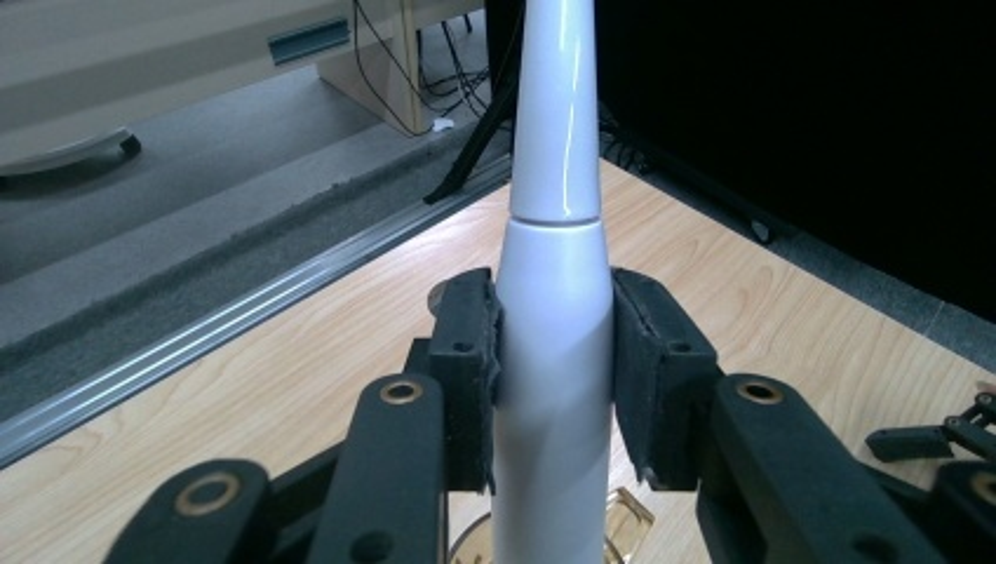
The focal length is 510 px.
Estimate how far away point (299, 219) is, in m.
1.40
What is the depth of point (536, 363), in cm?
9.3
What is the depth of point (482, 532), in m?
0.21
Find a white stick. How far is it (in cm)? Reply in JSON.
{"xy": [555, 280], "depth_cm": 9.0}
